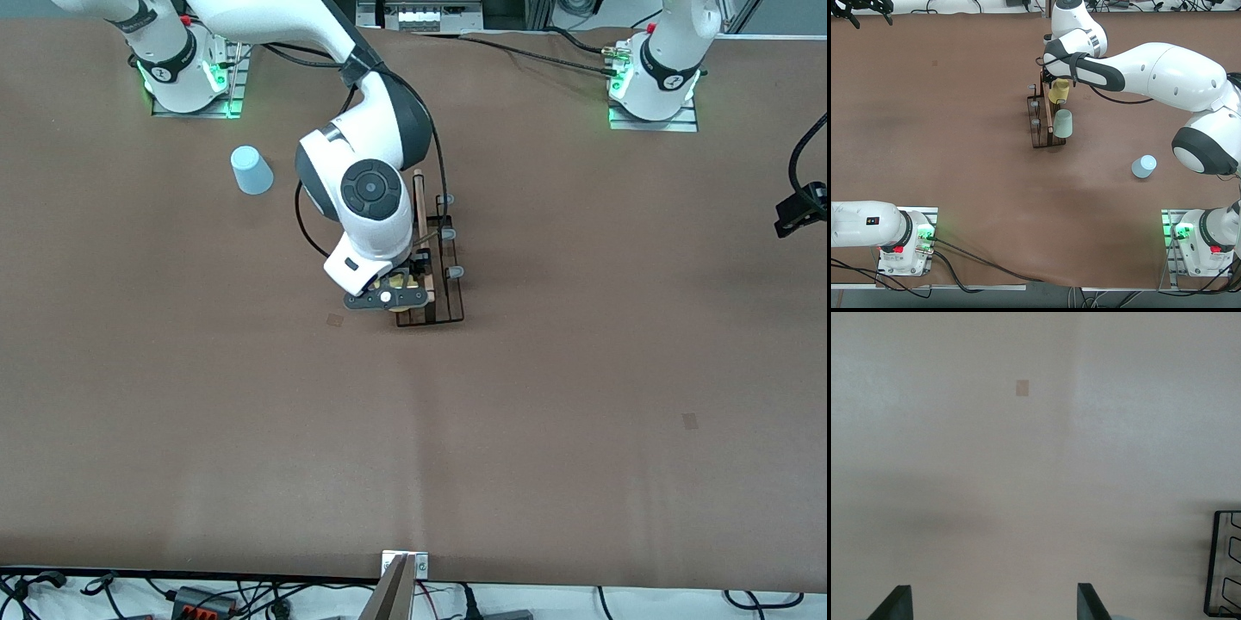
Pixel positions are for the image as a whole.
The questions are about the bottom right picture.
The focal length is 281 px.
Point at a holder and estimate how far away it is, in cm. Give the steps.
Pixel: (1215, 566)
Edge pixels: (1222, 511), (1222, 617)
Size in pixels = 617 - 511 = 106 px
Real size ~ 22.9 cm
Depth = focal length * real size / size in pixels = 281 * 22.9 / 106 = 60.7 cm
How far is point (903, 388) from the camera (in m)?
0.537
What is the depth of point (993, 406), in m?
0.539
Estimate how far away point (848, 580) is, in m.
0.597
